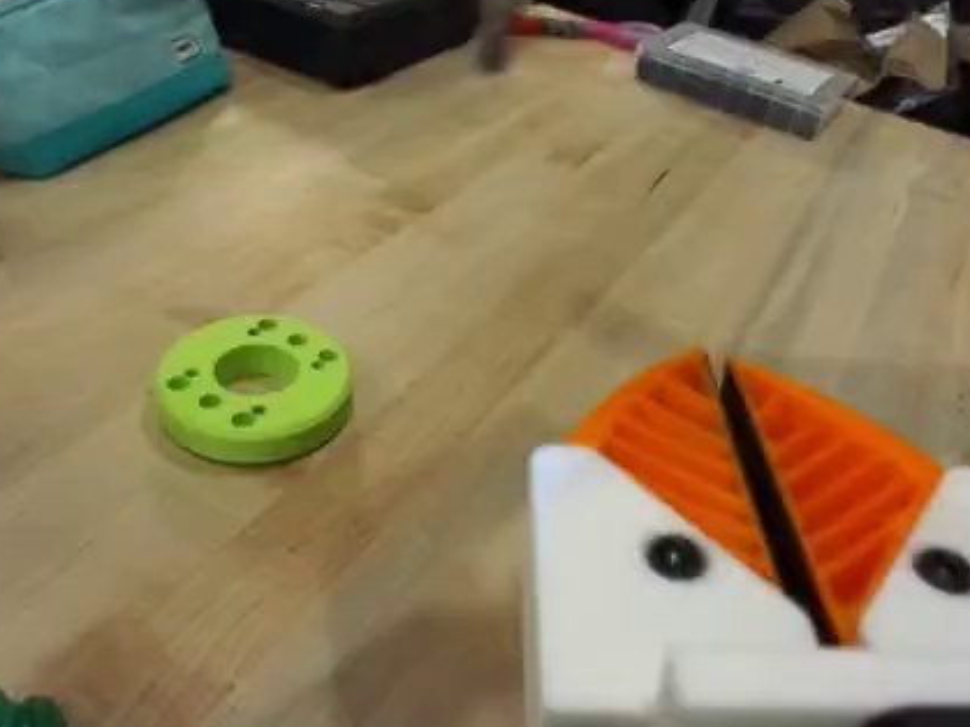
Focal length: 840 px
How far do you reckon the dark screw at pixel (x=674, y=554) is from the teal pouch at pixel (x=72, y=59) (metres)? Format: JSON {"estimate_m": 0.57}
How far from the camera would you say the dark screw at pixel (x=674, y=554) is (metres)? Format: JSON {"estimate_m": 0.12}
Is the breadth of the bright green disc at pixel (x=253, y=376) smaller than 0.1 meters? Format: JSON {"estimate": true}
